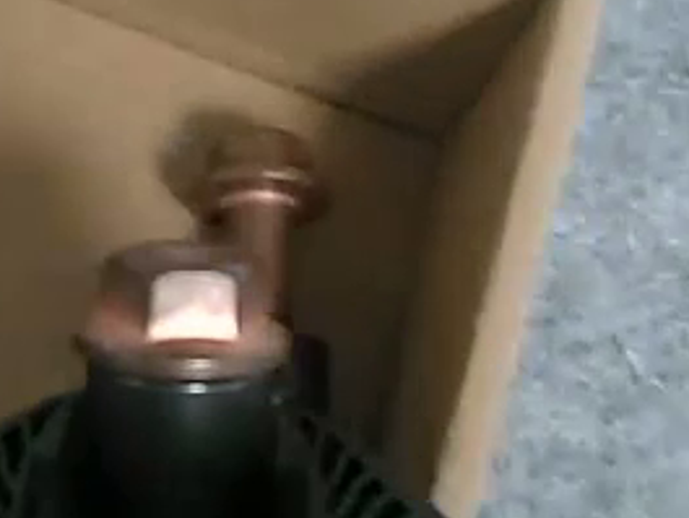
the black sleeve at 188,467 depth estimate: 4.4 inches
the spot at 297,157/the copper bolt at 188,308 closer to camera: The copper bolt at 188,308
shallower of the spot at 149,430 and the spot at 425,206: The spot at 149,430
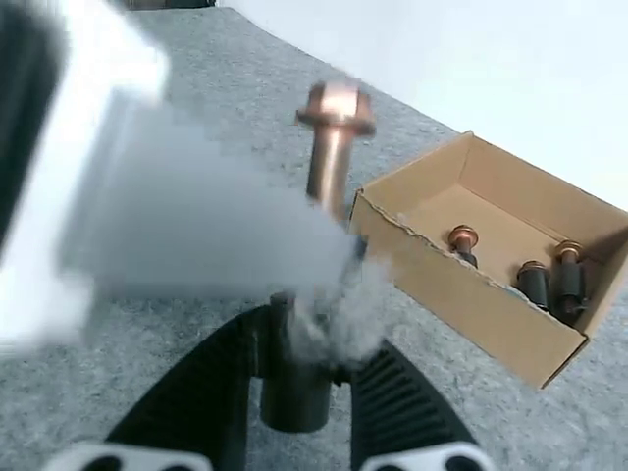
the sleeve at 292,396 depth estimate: 4.5 inches
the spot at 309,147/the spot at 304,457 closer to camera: The spot at 304,457
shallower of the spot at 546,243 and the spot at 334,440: The spot at 334,440
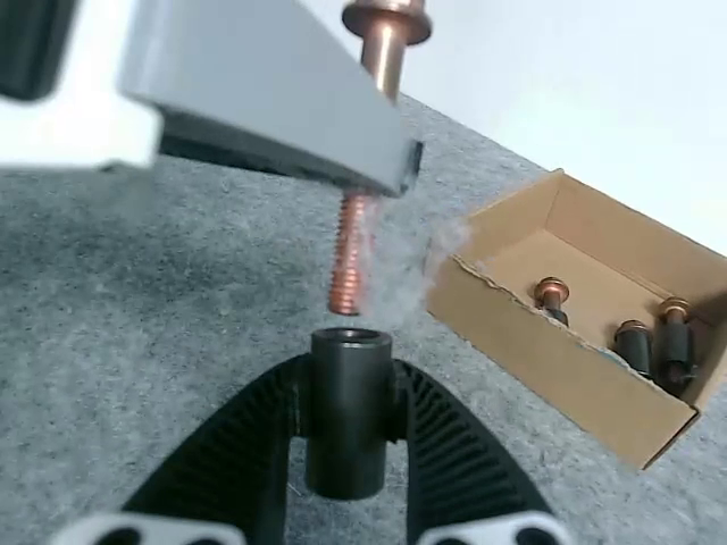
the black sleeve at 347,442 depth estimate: 4.5 inches
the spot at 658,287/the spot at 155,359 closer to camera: The spot at 155,359
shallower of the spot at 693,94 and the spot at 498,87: The spot at 693,94
